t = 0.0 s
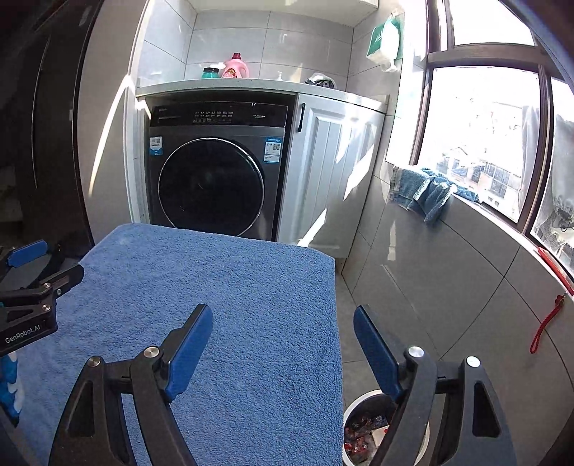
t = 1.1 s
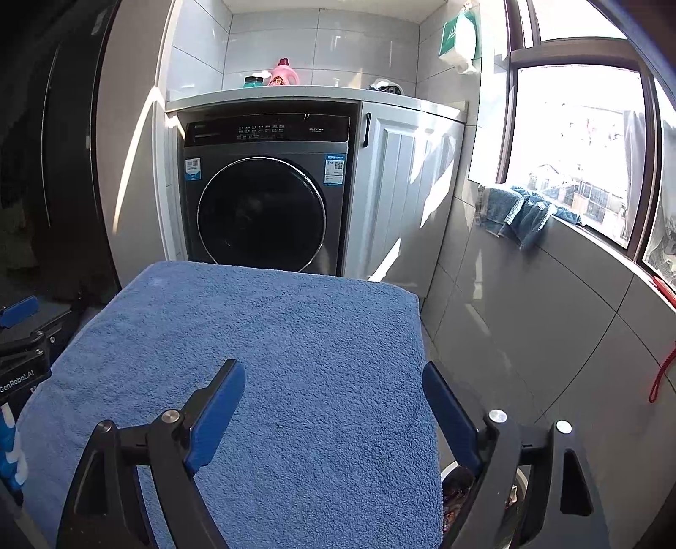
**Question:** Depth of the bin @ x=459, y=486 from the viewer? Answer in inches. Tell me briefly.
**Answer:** It's 16.4 inches away.

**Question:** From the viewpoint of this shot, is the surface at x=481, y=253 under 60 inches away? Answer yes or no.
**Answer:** yes

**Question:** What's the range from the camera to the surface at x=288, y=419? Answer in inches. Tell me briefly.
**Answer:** Around 10.2 inches.

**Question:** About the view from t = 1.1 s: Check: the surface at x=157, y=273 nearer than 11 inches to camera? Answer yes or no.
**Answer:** no

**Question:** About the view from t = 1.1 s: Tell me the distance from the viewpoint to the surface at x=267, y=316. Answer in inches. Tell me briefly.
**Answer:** About 15.8 inches.

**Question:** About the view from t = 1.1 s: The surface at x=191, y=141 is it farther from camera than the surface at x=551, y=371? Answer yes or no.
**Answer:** yes

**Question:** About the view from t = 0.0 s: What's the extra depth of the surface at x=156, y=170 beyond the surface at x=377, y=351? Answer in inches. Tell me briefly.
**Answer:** It's 28.9 inches farther away.

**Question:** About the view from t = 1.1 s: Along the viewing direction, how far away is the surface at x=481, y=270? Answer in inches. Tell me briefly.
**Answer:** 29.4 inches, roughly.

